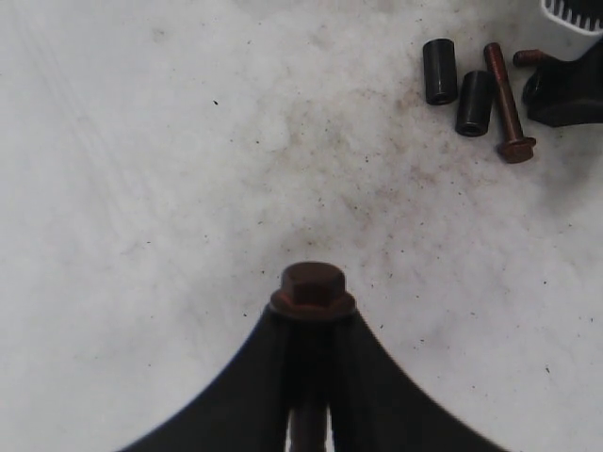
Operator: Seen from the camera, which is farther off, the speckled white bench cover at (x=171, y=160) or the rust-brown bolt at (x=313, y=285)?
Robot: the speckled white bench cover
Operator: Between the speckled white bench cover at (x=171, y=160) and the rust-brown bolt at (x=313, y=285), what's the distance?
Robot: 175 millimetres
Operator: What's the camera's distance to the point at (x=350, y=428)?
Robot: 79 millimetres
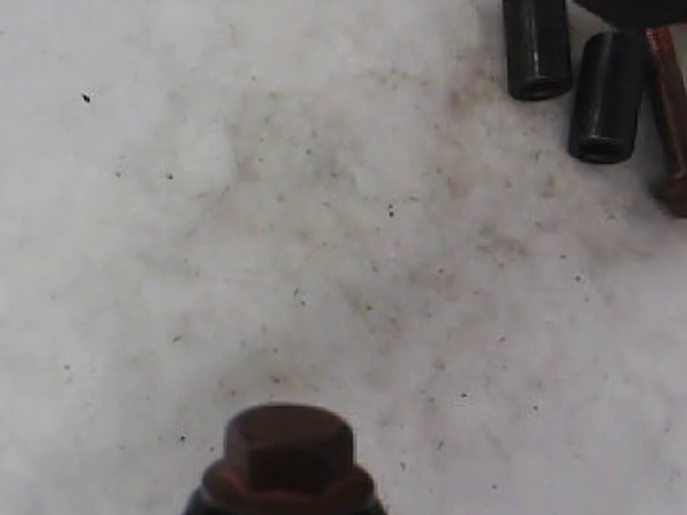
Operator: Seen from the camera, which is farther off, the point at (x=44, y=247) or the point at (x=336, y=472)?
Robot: the point at (x=44, y=247)
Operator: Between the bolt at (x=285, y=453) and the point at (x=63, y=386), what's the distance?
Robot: 154 millimetres
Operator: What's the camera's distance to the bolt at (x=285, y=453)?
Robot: 106 millimetres
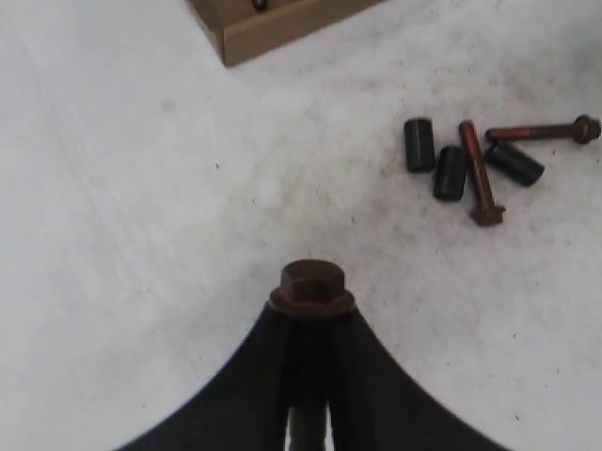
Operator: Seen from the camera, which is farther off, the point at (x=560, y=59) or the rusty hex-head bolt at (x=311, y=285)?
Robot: the point at (x=560, y=59)
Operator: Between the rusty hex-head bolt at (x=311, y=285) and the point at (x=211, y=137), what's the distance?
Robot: 211 millimetres
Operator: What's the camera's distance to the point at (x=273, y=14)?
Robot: 286 millimetres
